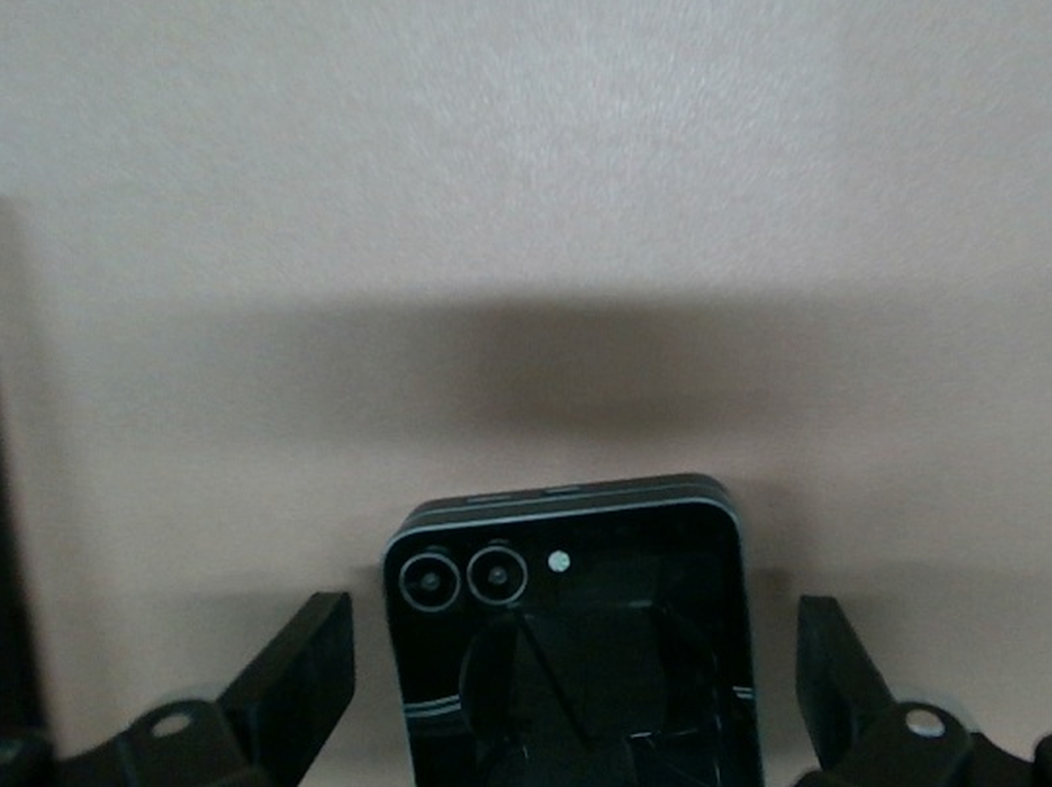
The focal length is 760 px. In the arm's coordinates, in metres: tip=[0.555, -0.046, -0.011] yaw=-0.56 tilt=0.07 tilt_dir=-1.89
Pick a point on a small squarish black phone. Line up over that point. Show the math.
Small squarish black phone: pixel (570, 630)
Going straight down, the gripper lands at: (577, 613)
Offset right in the picture: about 0.000 m
Offset up in the picture: about 0.008 m (measured parallel to the ground, though from here the point appears below the landing spot)
Picture right, in the arm's axes = (cos(yaw), sin(yaw)) = (cos(-0.56), sin(-0.56)) = (0.847, -0.531)
Picture up, in the arm's axes = (-sin(yaw), cos(yaw)) = (0.531, 0.847)
Move = offset right * picture right + offset up * picture up = 0.000 * (0.847, -0.531) + 0.008 * (0.531, 0.847) = (0.004, 0.007) m
Goal = tip + move = (0.555, -0.046) + (0.004, 0.007) = (0.559, -0.039) m
Length of the move = sqrt(0.004^2 + 0.007^2) = 0.008 m
Lined up before the move (within 0.02 m)? 0.008 < 0.02, so yes
